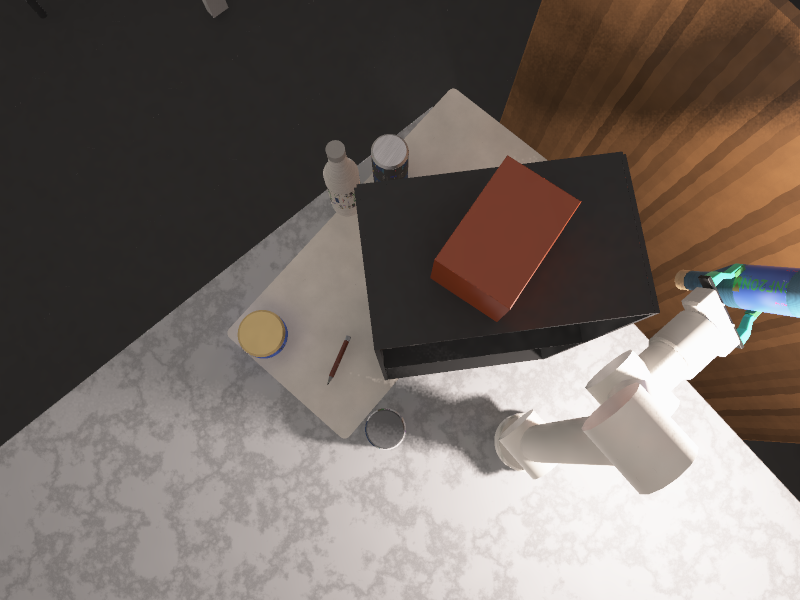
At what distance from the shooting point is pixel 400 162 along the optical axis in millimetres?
1052

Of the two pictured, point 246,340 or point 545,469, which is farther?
point 246,340

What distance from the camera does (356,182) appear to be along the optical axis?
40.73 inches

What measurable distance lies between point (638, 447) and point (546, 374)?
0.52 meters

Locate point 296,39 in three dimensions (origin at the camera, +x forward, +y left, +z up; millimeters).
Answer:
(2148, 364, 916)

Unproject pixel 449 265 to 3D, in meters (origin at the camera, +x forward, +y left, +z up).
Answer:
(0.552, -0.045, 0.031)

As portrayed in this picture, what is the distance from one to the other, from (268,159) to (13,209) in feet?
2.81

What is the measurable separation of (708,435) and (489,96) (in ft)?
4.63

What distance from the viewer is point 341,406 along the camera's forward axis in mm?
1094

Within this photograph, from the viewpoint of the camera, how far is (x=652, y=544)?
1053mm

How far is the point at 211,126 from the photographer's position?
2.08m

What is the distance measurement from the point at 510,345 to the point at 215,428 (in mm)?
559

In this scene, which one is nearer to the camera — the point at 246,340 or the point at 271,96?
the point at 246,340

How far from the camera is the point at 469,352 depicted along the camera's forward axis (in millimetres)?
860

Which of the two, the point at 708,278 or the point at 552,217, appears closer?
the point at 552,217

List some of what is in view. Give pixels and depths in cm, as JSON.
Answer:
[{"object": "bottle", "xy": [754, 288], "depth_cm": 77.3}]

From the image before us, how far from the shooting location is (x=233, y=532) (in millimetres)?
1055

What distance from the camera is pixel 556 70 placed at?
1.30 metres
